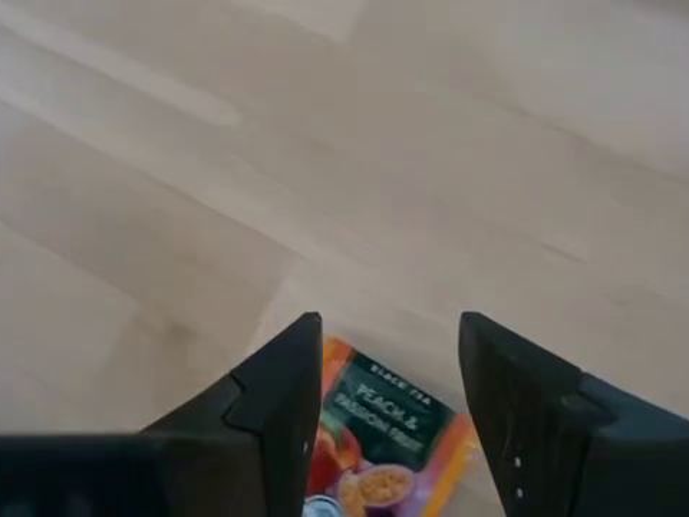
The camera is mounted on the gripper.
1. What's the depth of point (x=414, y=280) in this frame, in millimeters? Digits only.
179
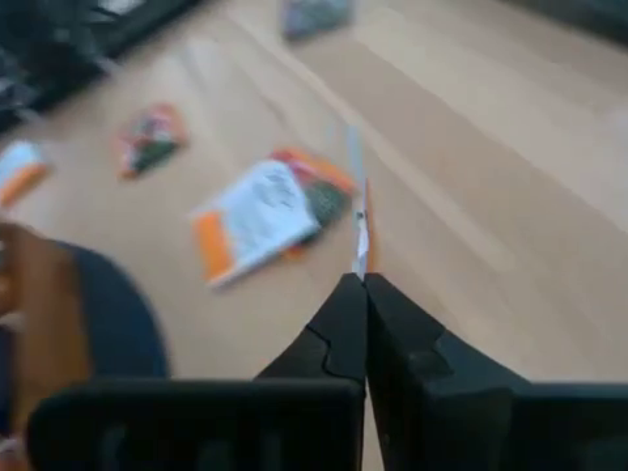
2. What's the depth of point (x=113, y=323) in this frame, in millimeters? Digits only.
280
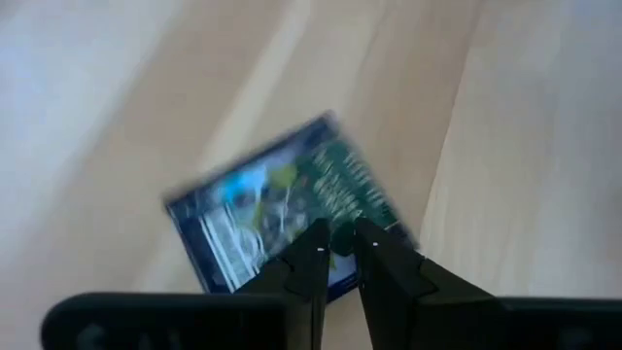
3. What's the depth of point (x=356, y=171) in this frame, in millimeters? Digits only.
128
